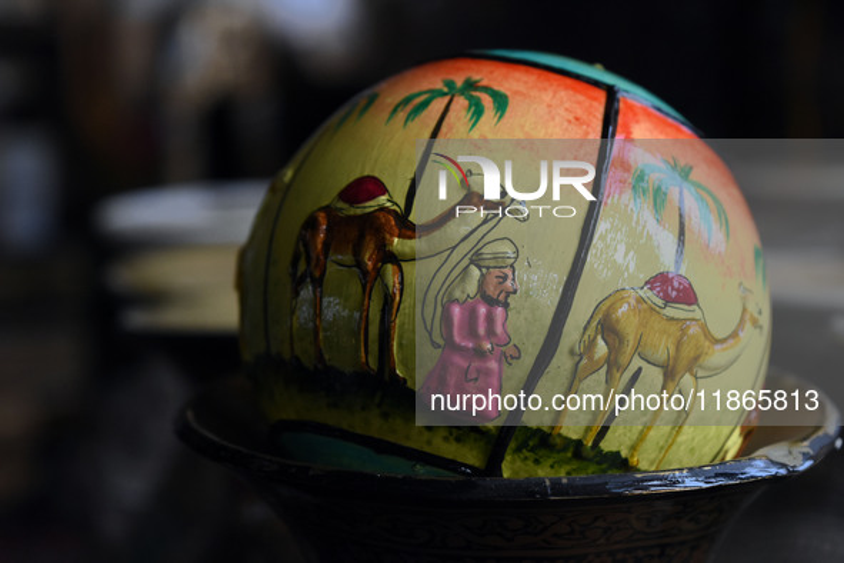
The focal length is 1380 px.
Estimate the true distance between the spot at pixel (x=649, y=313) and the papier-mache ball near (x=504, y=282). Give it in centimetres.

2.7

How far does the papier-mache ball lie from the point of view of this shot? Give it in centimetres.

24.7

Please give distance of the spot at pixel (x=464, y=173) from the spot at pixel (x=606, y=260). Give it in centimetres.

3.1

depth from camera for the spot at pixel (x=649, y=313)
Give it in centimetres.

25.1

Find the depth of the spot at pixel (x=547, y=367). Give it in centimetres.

24.7

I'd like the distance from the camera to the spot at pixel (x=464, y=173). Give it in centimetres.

25.4

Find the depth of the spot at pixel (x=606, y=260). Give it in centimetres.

24.9

